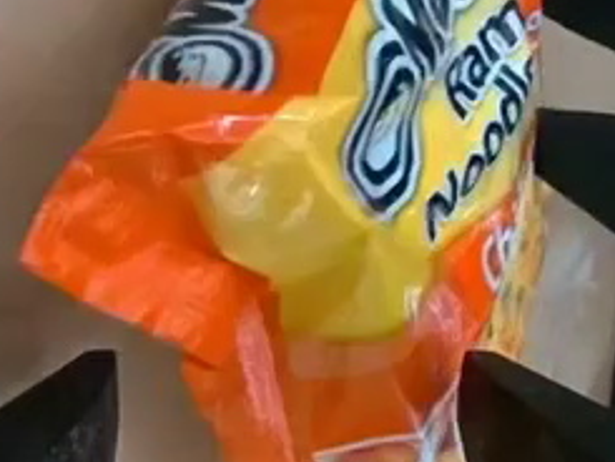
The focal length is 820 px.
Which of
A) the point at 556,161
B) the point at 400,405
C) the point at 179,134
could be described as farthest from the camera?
the point at 556,161

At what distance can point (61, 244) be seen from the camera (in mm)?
80

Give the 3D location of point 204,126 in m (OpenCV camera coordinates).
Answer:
(-0.010, -0.010, 0.081)

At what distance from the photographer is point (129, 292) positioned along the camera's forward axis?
84 mm

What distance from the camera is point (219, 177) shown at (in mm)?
82

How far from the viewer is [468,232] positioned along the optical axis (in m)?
0.12

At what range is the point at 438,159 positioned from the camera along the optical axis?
11.0 cm

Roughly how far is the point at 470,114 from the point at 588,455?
56 mm

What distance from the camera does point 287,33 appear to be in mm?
92

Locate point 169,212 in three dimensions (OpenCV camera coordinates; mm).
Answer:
(-15, -2, 84)

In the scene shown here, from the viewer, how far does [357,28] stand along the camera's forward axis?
0.313 feet

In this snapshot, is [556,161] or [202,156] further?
[556,161]

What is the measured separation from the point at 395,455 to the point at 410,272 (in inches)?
0.92

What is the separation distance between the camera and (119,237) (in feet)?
0.27

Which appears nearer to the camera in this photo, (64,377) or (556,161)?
(64,377)

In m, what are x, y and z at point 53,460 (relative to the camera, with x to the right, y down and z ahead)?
(-0.024, 0.022, 0.075)

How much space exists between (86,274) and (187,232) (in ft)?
0.04

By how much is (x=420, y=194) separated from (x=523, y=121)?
0.04 m

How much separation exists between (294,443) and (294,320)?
1.6cm

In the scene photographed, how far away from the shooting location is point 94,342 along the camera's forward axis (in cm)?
11.3

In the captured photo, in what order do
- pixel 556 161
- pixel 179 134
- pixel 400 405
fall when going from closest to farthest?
pixel 179 134 < pixel 400 405 < pixel 556 161

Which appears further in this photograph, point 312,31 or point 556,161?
point 556,161
